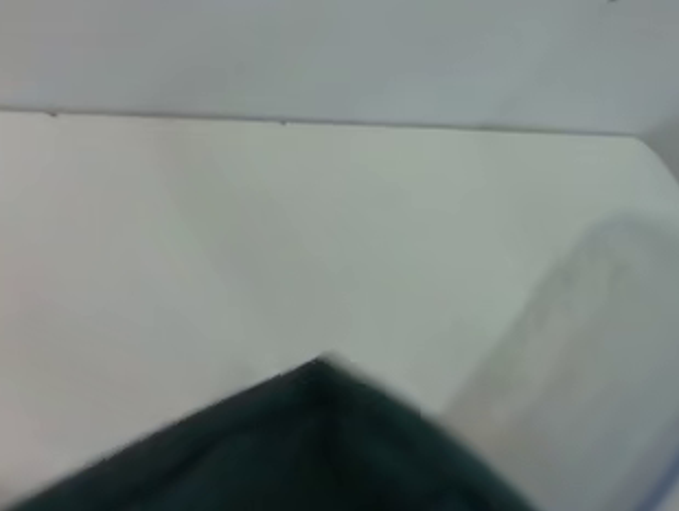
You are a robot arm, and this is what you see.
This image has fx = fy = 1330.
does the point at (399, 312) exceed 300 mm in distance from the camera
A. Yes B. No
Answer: A
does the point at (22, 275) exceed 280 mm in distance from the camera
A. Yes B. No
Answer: A
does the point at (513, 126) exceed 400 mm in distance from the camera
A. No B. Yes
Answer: B
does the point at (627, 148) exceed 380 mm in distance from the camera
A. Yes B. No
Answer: A
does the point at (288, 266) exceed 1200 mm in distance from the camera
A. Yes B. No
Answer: B
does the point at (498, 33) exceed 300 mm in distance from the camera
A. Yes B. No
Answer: A
